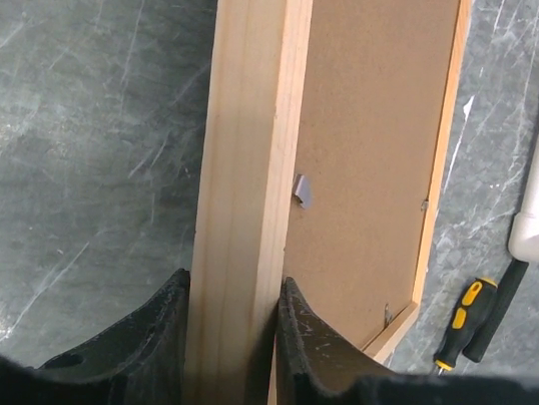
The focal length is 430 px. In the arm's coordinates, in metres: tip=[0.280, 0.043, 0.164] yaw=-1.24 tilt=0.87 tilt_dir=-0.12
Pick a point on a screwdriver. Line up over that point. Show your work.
Screwdriver: pixel (474, 306)
Going straight down, the gripper lands at: (135, 232)
Offset right in the picture ≈ 0.332 m
Offset up in the picture ≈ -0.089 m
Picture right, in the arm's axes = (cos(yaw), sin(yaw)) = (cos(-1.24), sin(-1.24)) = (0.325, -0.946)
Picture up, in the arm's axes = (-sin(yaw), cos(yaw)) = (0.946, 0.325)
Move = offset right * picture right + offset up * picture up = 0.332 * (0.325, -0.946) + (-0.089) * (0.946, 0.325) = (0.024, -0.343) m
Target = tip + move = (0.280, 0.043) + (0.024, -0.343) = (0.304, -0.300) m
Length of the move = sqrt(0.024^2 + (-0.343)^2) = 0.344 m
Lined up to begin with (within 0.02 m)? 0.344 >= 0.02, so no
